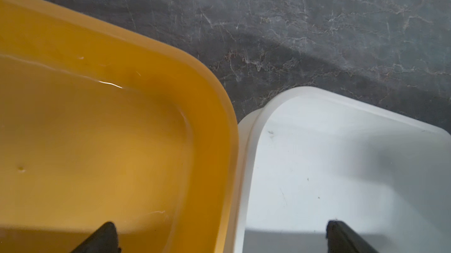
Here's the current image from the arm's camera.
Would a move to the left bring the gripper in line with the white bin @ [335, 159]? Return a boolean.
False
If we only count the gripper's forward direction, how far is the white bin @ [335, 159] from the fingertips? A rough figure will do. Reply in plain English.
Counting only the direction the gripper points, the white bin @ [335, 159] is ahead of the jaw tips by 12 cm.
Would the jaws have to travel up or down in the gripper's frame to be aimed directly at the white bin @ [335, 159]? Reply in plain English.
To aim directly at the white bin @ [335, 159], the end effector must shift, in its own frame, down.
